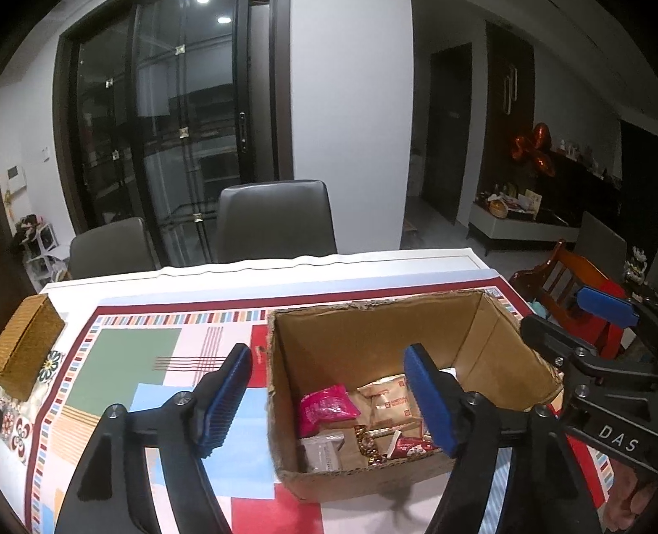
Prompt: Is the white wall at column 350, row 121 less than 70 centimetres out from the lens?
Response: no

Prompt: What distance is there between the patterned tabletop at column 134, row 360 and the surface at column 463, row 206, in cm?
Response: approximately 284.1 centimetres

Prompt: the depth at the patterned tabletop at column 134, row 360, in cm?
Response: approximately 32.5 centimetres

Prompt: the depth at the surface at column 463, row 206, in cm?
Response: approximately 241.5 centimetres

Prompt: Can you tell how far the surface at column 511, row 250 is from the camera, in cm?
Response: approximately 215.0 centimetres

